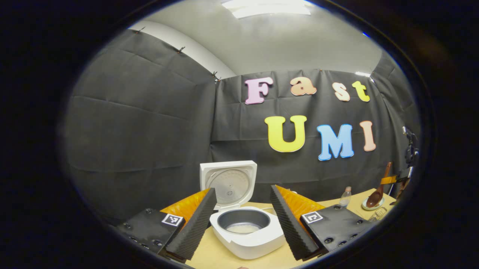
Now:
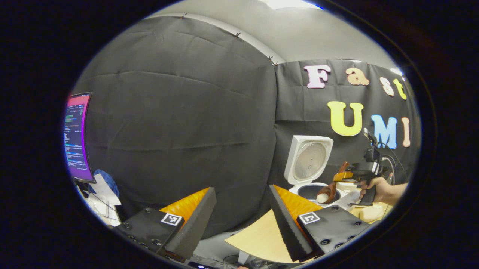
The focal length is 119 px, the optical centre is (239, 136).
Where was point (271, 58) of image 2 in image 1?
[215, 73]
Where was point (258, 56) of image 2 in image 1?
[199, 72]
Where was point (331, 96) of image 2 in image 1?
[270, 111]
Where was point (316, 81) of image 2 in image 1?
[255, 96]
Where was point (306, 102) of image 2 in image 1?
[242, 120]
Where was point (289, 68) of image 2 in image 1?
[230, 84]
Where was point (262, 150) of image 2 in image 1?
[197, 172]
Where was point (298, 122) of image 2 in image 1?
[234, 141]
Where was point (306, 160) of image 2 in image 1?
[222, 187]
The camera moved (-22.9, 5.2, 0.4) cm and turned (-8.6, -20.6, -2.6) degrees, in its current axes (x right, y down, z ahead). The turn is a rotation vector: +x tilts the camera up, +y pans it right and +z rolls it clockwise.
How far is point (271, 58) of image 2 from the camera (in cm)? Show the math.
Same point in image 1: (215, 73)
Lens distortion: too large to triangulate
Estimated depth ≈ 129.0 cm
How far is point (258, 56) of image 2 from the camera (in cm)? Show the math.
Same point in image 1: (199, 72)
Lens distortion: too large to triangulate
Estimated depth ≈ 105.4 cm
